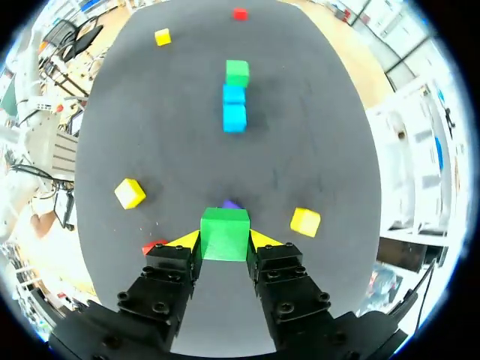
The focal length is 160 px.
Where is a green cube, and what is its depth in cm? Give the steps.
Pixel: (226, 235)
Opposite edges: (199, 233), (248, 235)
Apparent span = √((248 − 199)² + (235 − 233)²) = 49 px
Real span ≈ 3.1 cm
Distance from the camera = focal length × real span / apparent span = 160 × 3.1 / 49 = 10.1 cm
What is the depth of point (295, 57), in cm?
26.7
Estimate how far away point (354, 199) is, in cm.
23.8
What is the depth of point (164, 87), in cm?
23.9
